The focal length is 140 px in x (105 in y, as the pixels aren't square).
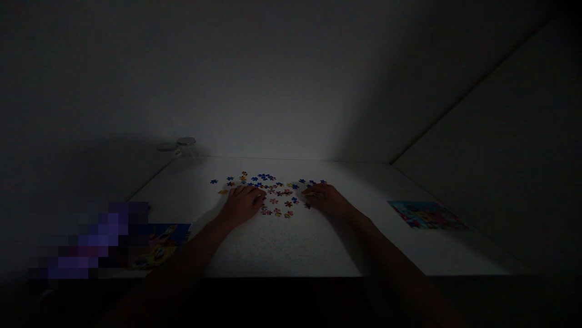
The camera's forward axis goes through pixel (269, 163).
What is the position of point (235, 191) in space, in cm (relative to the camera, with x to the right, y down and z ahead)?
(-8.7, 9.6, 36.6)

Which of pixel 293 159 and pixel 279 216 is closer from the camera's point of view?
pixel 279 216

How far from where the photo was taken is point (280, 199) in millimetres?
406

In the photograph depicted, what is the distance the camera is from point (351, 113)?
474 millimetres

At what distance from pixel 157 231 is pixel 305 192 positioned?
0.382 metres

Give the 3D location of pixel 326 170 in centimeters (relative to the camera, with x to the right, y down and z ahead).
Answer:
(20.5, 3.1, 50.8)

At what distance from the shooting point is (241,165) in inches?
20.04

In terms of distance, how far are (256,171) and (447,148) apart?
0.900 m

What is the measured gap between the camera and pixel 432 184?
659mm

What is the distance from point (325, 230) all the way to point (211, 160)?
44.6 centimetres

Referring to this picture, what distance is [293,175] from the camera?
1.624 ft

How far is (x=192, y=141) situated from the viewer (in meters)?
0.463

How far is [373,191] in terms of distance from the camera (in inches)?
18.23

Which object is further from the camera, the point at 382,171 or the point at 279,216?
the point at 382,171

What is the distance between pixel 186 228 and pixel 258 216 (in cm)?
16.5

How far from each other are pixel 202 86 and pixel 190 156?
12.34 inches

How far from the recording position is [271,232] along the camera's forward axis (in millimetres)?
325

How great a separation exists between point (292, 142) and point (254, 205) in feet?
0.994

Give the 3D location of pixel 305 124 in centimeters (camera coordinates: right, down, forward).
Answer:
(12.4, -17.4, 48.4)

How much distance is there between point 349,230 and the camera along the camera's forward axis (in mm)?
299
